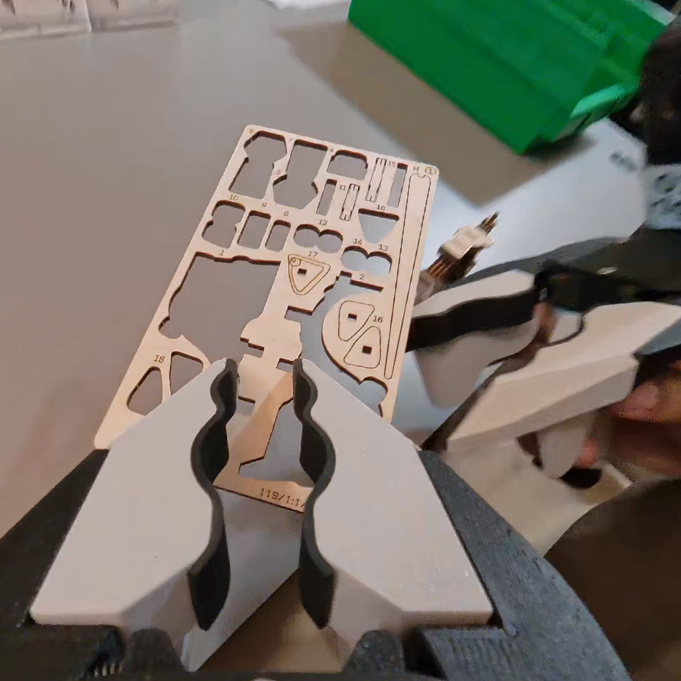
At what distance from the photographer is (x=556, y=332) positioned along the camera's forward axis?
250 millimetres

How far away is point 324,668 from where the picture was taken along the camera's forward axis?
6.72 inches

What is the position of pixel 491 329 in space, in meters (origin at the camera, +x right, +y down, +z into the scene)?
(0.068, -0.002, 0.227)

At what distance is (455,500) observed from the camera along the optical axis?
0.08 m

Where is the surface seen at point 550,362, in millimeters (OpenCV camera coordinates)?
(68, 10, 162)

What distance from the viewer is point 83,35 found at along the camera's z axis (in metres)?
0.38

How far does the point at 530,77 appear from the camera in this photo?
49.5cm

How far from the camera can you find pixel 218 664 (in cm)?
15.5

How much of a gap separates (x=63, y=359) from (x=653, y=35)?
2.253 feet

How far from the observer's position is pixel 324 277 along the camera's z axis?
0.585 feet

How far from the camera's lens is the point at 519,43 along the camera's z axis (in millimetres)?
488

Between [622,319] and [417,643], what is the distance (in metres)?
0.16

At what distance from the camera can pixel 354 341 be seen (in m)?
0.16

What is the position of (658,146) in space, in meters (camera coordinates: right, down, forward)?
(0.127, -0.075, 0.222)
